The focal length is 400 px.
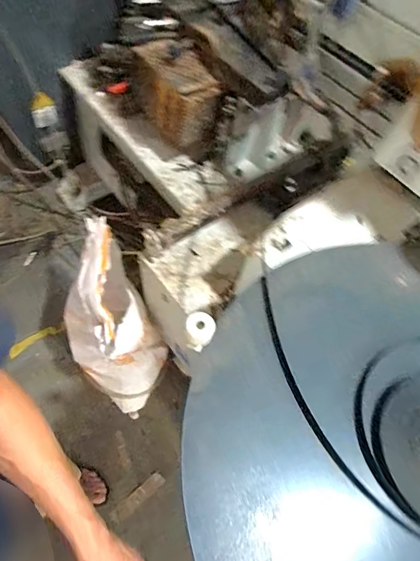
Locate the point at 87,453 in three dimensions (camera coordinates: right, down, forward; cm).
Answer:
(-46.2, 63.0, 141.5)

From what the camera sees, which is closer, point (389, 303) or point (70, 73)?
point (389, 303)

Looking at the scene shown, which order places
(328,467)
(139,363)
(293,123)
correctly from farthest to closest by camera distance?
(139,363) → (293,123) → (328,467)

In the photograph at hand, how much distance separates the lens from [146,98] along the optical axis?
129.7 centimetres

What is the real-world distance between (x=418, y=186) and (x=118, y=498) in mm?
1297

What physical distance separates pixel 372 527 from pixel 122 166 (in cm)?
138.3

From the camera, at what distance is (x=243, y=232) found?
116.5cm

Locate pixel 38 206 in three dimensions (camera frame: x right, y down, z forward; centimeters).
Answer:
(-89.9, -38.0, 193.6)

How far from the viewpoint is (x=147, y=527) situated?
4.287ft

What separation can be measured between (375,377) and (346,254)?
0.700ft

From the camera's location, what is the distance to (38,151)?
5.606 feet

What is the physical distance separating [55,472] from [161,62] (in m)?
1.046

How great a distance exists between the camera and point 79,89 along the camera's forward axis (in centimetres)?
148.9

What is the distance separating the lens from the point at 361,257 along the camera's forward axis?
73.4 cm

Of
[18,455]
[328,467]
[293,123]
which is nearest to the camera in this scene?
[18,455]

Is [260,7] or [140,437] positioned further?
[140,437]

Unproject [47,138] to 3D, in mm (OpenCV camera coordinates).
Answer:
(-728, -626, 1659)

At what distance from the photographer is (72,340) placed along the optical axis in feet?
4.346

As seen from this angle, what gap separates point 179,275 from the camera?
1.046 meters

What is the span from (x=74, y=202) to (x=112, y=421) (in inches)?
42.11

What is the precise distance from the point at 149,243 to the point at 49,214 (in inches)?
45.14

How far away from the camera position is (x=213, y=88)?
1.045 m

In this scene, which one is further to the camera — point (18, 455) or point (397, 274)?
point (397, 274)
